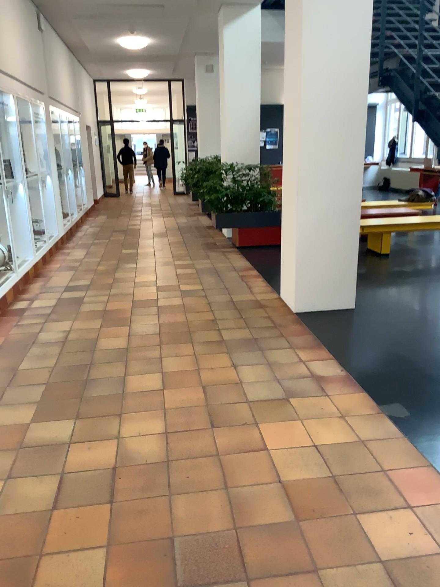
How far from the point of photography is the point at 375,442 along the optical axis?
8.23ft

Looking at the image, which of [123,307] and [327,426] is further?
[123,307]

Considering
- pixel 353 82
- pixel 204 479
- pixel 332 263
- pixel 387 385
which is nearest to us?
pixel 204 479

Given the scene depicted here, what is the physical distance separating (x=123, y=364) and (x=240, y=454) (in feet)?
4.35

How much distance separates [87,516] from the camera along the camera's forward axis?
2.05 metres

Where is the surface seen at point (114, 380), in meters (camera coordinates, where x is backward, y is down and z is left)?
(-3.24, 0.62, 0.69)

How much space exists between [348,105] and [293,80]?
1.67 feet

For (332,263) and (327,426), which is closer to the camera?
(327,426)

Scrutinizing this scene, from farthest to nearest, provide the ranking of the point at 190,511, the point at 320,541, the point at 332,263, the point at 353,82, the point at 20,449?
the point at 332,263, the point at 353,82, the point at 20,449, the point at 190,511, the point at 320,541

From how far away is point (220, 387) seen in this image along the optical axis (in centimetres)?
312

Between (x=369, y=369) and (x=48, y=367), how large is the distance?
7.43ft

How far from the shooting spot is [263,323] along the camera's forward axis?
4.24 m

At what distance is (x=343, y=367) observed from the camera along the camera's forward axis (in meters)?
3.41

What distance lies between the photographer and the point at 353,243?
4.44m

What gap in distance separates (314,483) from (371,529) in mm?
331

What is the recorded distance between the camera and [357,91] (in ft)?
13.3

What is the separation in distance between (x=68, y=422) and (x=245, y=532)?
4.21 feet

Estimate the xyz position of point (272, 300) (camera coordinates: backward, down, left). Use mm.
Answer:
(-4848, 133, -534)

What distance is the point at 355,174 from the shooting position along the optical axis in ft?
14.0

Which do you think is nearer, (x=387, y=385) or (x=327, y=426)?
(x=327, y=426)

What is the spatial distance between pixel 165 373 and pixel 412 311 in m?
2.38

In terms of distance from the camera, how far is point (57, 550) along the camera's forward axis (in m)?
1.88

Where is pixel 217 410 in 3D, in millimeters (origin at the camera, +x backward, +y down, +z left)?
(-2854, 723, 8)
